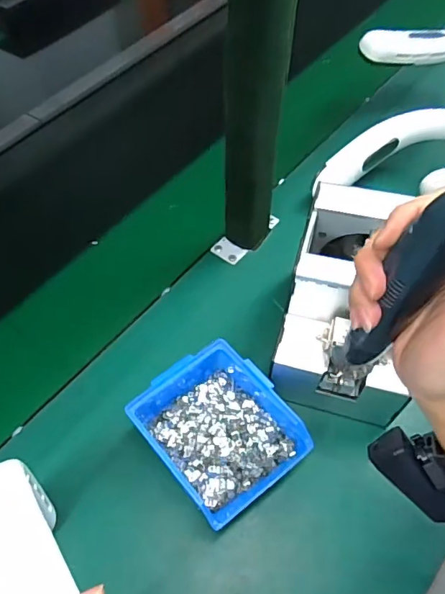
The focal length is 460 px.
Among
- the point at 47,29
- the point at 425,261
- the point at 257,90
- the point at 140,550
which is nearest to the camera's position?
the point at 425,261

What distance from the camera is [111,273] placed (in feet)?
2.072

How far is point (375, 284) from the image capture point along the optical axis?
29.8cm

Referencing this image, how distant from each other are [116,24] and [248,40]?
137.0cm

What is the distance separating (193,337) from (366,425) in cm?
20.9

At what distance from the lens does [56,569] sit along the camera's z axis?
22.9 centimetres

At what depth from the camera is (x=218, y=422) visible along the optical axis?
0.456 meters

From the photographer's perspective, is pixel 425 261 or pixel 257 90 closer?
pixel 425 261

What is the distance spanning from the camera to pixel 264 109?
0.473 meters

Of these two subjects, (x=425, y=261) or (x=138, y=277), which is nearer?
(x=425, y=261)

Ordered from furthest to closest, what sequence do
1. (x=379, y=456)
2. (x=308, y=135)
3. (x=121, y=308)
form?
(x=308, y=135)
(x=121, y=308)
(x=379, y=456)

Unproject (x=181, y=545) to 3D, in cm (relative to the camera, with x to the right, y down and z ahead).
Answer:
(-3.8, 23.1, 41.0)

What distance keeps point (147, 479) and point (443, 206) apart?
35.0 cm

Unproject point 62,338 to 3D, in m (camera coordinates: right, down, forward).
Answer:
(-0.215, 0.056, 0.601)

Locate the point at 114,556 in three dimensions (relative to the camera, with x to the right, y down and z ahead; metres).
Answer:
(-0.100, 0.241, 0.405)

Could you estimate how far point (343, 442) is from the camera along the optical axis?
1.534 ft

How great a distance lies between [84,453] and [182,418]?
0.107 m

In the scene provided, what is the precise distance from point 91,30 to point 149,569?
1.594 metres

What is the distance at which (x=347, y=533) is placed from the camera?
0.425 metres

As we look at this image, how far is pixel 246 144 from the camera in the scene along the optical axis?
50.1 cm

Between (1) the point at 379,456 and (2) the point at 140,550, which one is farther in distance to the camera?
(2) the point at 140,550

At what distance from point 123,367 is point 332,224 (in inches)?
10.43

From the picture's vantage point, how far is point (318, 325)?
1.507ft
